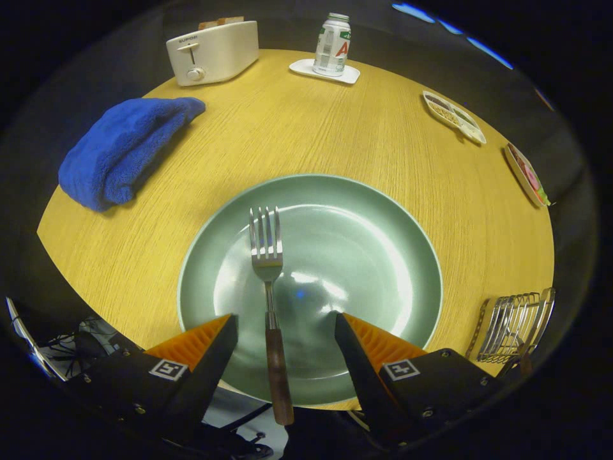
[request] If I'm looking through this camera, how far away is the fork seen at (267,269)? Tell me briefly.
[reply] In camera coordinates, the fork seen at (267,269) has a depth of 0.145 m.
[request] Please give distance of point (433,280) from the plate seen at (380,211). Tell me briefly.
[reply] From point (433,280) to the plate seen at (380,211) it is 0.083 m.
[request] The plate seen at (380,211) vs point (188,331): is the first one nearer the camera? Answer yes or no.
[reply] No.
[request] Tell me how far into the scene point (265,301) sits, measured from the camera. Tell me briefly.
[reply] Along the camera's viewing axis, point (265,301) is 0.140 m out.
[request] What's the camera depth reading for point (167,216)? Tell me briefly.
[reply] Looking through the camera, point (167,216) is about 0.155 m away.
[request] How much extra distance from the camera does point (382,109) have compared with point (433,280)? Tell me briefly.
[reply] Point (382,109) sits deeper in the scene than point (433,280), by 0.118 m.
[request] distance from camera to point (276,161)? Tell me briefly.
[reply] Point (276,161) is at a depth of 0.191 m.
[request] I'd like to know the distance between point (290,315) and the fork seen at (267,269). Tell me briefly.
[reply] The actual distance between point (290,315) and the fork seen at (267,269) is close to 0.044 m.
